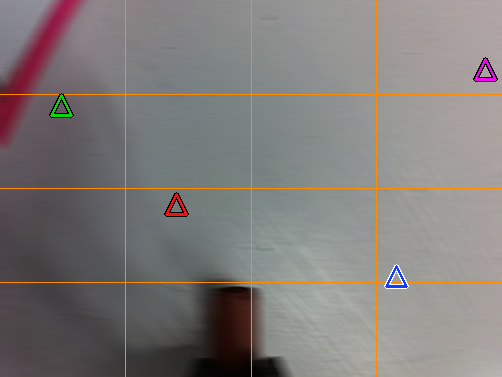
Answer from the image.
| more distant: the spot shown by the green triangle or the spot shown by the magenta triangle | the spot shown by the magenta triangle |
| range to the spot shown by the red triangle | 0.102 meters |
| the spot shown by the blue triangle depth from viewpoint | 0.111 meters |
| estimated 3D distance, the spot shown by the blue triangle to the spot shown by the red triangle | 0.068 meters |
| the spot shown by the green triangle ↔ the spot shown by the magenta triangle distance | 0.145 meters |
